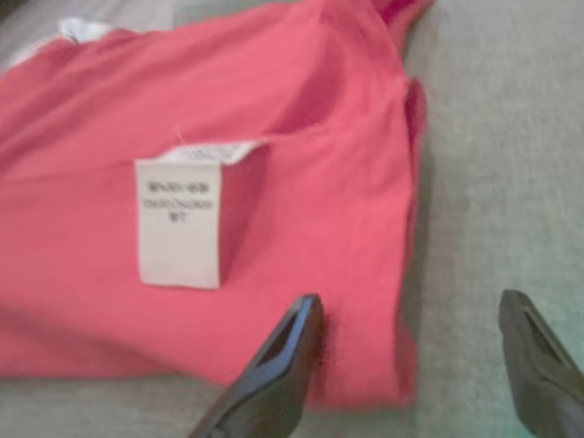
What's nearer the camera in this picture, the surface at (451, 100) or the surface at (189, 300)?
the surface at (189, 300)

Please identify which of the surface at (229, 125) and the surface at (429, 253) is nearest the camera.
the surface at (429, 253)

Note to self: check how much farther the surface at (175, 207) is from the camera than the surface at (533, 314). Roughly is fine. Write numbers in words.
five centimetres

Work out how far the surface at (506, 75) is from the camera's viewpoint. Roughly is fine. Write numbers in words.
sixteen centimetres

